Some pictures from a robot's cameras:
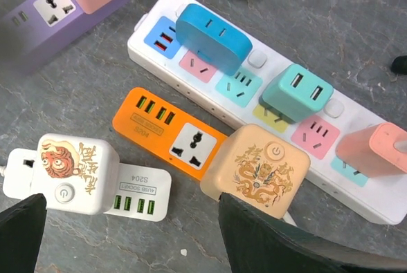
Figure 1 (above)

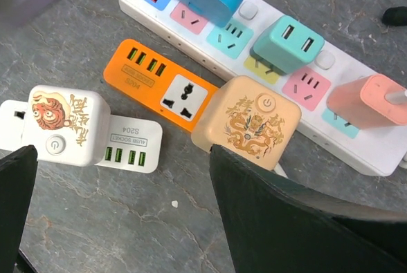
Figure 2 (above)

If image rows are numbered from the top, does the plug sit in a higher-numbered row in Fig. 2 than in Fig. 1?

no

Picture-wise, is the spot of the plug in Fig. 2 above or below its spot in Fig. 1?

above

